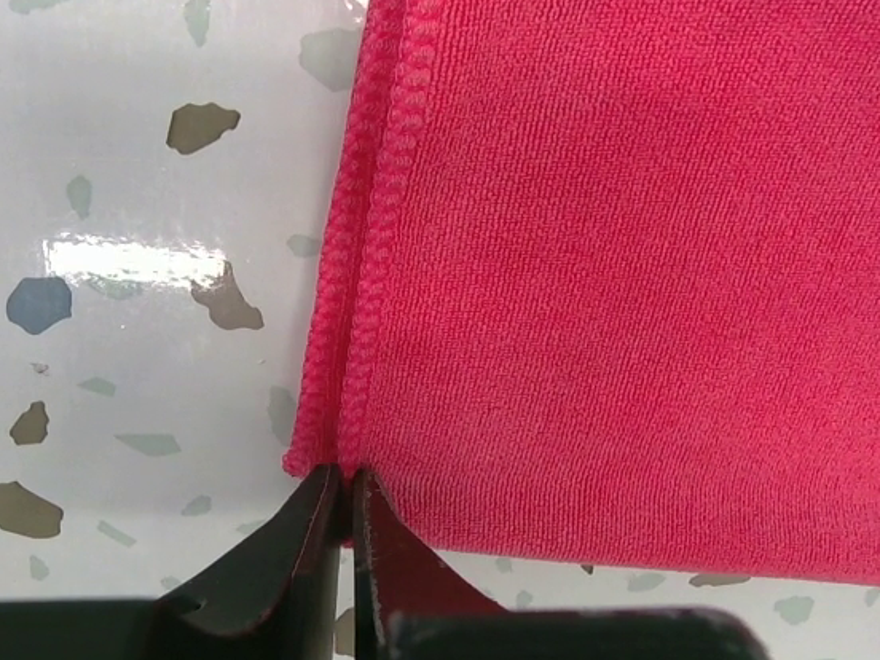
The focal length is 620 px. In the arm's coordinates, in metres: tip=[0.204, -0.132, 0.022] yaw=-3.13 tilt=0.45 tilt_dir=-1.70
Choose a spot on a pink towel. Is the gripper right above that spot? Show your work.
Pink towel: pixel (595, 337)
Where the gripper would land: (345, 467)
Error right in the image ≈ 0.058 m
Error up in the image ≈ 0.033 m
Image right, in the arm's axes = (cos(yaw), sin(yaw)) = (cos(-3.13), sin(-3.13)) = (-1.000, -0.012)
Image up, in the arm's axes = (-sin(yaw), cos(yaw)) = (0.012, -1.000)
Move = error right × image right + error up × image up = 0.058 × (-1.000, -0.012) + 0.033 × (0.012, -1.000) = (-0.058, -0.034) m
New position = tip + move = (0.204, -0.132) + (-0.058, -0.034) = (0.146, -0.166) m
Distance to move = √((-0.058)² + (-0.034)²) = 0.067 m
Lined up (within 0.02 m)? 0.067 ≥ 0.02, so no
